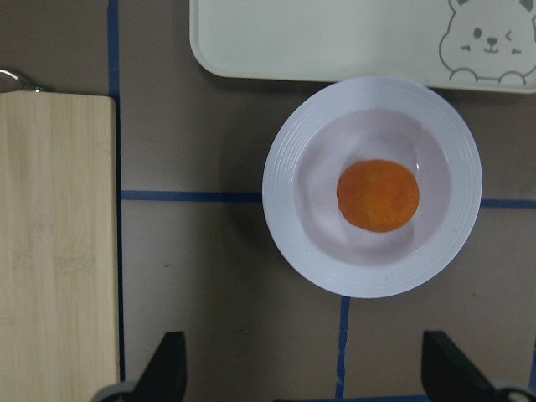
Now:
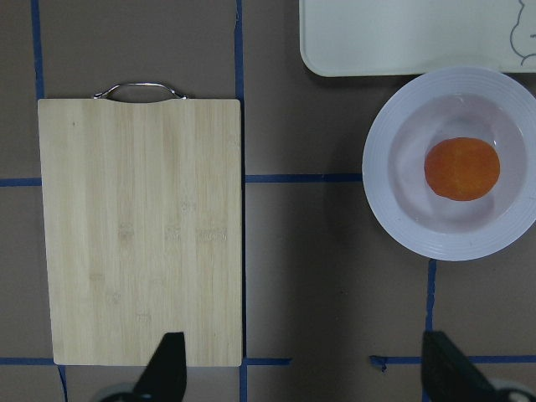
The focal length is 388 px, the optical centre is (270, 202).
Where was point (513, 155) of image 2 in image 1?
[437, 180]
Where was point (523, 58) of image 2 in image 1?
[451, 71]
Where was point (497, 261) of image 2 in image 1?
[416, 296]
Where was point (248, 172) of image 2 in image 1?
[125, 187]
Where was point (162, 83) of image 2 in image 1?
[11, 70]
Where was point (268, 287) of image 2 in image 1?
[150, 327]
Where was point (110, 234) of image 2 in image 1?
out of view
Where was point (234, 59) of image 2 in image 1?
[107, 43]
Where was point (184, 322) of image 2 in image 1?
[42, 369]
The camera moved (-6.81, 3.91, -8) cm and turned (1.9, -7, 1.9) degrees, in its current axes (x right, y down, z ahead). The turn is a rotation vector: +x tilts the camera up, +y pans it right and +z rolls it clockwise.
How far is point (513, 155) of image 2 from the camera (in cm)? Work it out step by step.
In image 1: (437, 180)
Lens distortion: small
With the camera's turn undone = (437, 180) rotated by (-1.9, 7, -1.9) degrees = (496, 185)
Parallax in y = 185 - 155 = 30 px
Pixels from centre = 185 - 202 = -17 px
Depth = (focal length * move down - pixels from centre * move ahead) / parallax = (388 * 3.91 - (-17) * (-8)) / 30 = (1517.08 - 136) / 30 = 1381.08 / 30 = 46.0 cm
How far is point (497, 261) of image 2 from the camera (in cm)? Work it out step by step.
In image 1: (416, 296)
Lens distortion: small
With the camera's turn undone = (416, 296) rotated by (-1.9, 7, -1.9) degrees = (478, 309)
Parallax in y = 309 - 261 = 48 px
Pixels from centre = 309 - 202 = 107 px
Depth = (focal length * move down - pixels from centre * move ahead) / parallax = (388 * 3.91 - 107 * (-8)) / 48 = (1517.08 - (-856)) / 48 = 2373.08 / 48 = 49.4 cm
